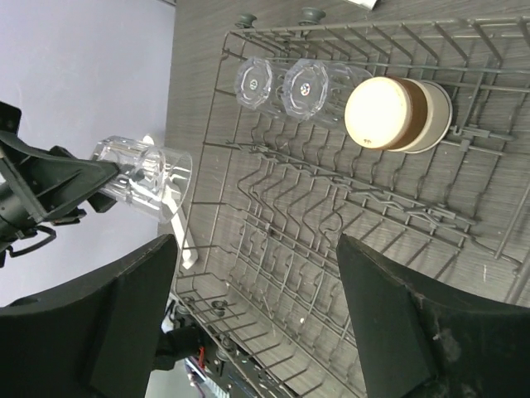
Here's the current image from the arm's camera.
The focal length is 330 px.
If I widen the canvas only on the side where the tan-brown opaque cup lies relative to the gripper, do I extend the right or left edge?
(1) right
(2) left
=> (1) right
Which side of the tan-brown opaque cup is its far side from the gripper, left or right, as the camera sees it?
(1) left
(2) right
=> (2) right
